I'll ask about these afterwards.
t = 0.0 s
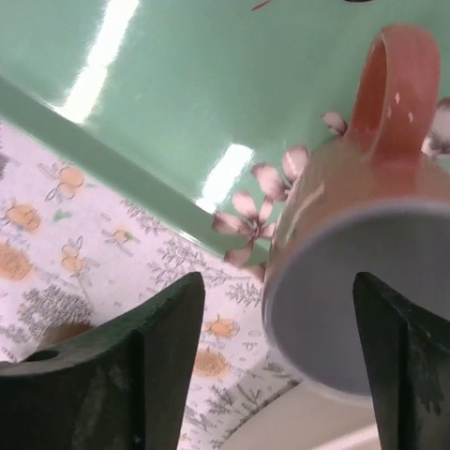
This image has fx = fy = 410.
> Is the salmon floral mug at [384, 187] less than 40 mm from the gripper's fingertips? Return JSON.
{"estimate": false}
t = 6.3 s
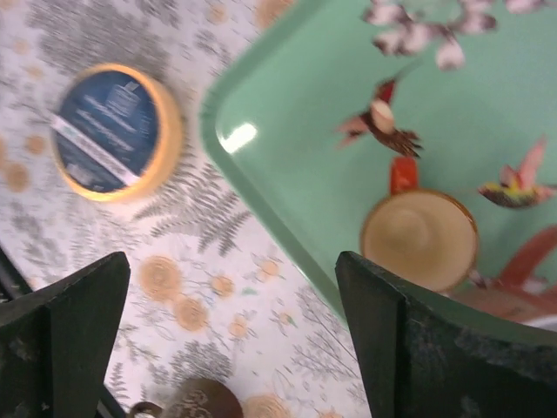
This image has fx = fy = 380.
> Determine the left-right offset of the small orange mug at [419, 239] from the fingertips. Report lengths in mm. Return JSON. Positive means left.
{"left_mm": -110}
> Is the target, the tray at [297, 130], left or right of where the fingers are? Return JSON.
{"estimate": "right"}
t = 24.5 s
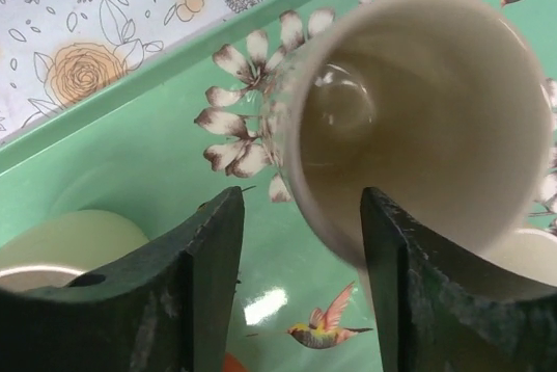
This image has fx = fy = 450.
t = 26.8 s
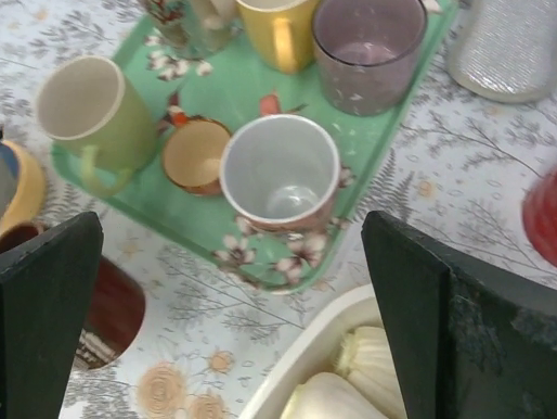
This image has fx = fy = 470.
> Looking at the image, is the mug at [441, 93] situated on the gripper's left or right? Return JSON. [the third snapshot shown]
{"estimate": "right"}
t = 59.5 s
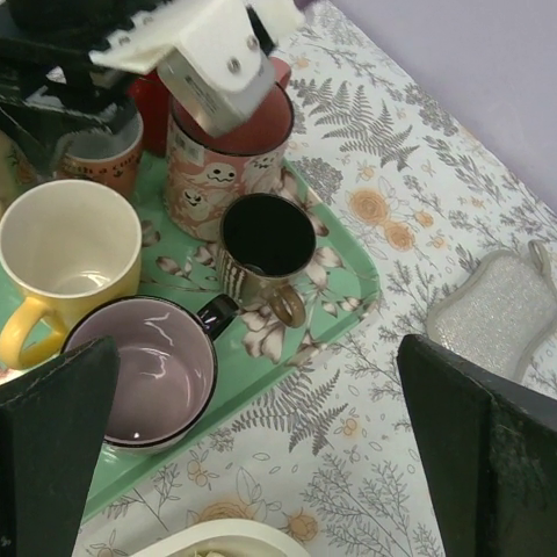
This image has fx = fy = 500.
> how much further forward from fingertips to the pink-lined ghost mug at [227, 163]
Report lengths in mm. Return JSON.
{"estimate_mm": 193}
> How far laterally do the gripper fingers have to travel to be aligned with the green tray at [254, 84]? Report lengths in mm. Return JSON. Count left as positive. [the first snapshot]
{"left_mm": 11}
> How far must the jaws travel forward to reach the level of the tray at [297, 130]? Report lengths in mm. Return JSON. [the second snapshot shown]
{"estimate_mm": 152}
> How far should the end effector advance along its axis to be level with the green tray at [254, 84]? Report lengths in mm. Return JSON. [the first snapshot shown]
{"estimate_mm": 92}
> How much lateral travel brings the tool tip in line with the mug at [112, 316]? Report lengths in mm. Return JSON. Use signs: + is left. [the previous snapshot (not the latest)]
{"left_mm": 71}
